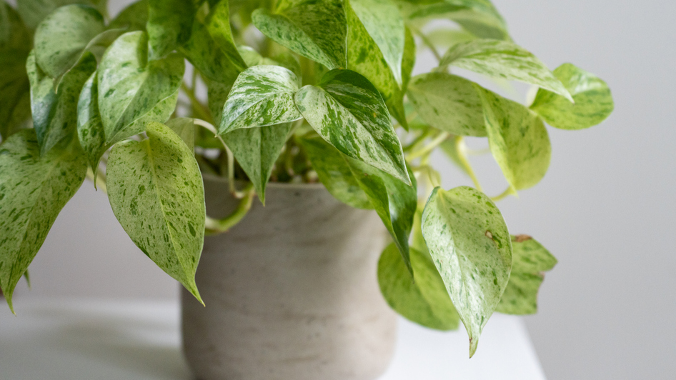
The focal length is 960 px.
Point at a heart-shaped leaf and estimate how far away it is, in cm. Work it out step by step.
Pixel: (160, 201)
Opposite edges: (146, 127), (199, 301)
Size in the image = sqrt((199 - 146)^2 + (301 - 127)^2) = 182 px
Physical size: about 9.2 cm
Distance = focal length * physical size / size in the image = 960 * 9.2 / 182 = 48.5 cm
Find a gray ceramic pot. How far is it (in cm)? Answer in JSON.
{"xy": [289, 297], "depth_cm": 62.7}
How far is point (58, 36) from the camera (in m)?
0.541
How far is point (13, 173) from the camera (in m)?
0.516
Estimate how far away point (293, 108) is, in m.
0.477
